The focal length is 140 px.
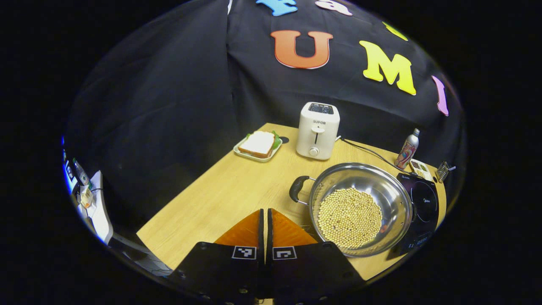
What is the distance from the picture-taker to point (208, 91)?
1.752ft

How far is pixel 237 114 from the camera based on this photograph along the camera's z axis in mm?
706

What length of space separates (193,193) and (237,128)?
1.767 feet

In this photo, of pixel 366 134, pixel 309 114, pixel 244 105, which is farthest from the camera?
pixel 244 105

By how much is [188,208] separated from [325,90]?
71.6cm

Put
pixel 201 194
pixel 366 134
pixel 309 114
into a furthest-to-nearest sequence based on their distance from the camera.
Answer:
1. pixel 366 134
2. pixel 309 114
3. pixel 201 194

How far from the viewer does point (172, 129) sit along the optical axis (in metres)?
0.489

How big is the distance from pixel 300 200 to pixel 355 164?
166 mm

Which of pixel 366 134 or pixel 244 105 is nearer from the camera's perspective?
pixel 366 134

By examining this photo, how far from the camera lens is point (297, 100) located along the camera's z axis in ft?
1.974

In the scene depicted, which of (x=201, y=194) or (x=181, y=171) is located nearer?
(x=201, y=194)

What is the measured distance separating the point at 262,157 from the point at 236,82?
51.3 centimetres

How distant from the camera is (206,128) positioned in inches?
24.20

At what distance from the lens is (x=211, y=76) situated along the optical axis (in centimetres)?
50.8

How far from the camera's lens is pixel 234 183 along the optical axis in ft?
1.087

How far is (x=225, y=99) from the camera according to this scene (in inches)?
24.39

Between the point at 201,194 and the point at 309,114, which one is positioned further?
the point at 309,114

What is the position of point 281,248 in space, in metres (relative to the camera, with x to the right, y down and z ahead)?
(0.007, 0.070, 0.071)

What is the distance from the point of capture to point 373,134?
54.6 centimetres

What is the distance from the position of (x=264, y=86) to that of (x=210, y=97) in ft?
0.902

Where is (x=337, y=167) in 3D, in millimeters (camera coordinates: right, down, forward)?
(152, 33, 280)

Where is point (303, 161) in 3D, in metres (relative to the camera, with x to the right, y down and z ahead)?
(0.103, 0.021, 0.418)

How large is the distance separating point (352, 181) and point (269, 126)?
1.541ft
